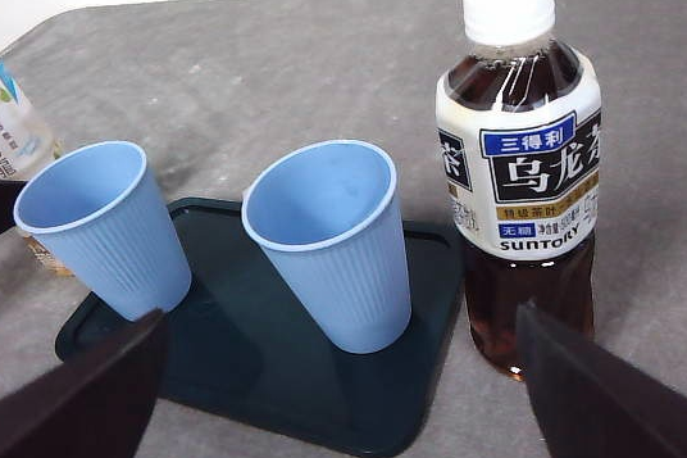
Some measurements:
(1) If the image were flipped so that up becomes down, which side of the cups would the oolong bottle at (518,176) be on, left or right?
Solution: Right.
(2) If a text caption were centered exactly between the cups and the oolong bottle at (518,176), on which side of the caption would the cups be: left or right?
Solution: Left.
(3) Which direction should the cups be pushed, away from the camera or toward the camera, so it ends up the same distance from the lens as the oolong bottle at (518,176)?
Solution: Toward the camera.
